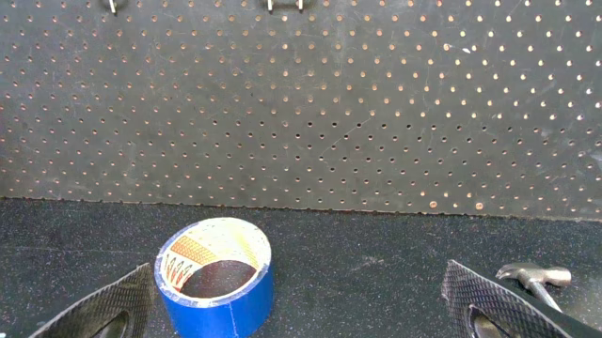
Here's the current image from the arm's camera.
> If the gripper pushed the hammer near 531,275 sideways away from itself, which way would the hammer near 531,275 slide, right or left, from the camera's view?
Right
> Suppose the picture is mirrored top-to-bottom. Is the tape roll near 213,271 then to the left or right of the hammer near 531,275?
Left
> Hit the pegboard near 406,106 sideways toward the nearest side edge of the frame. Which way is that, left or right?
Right
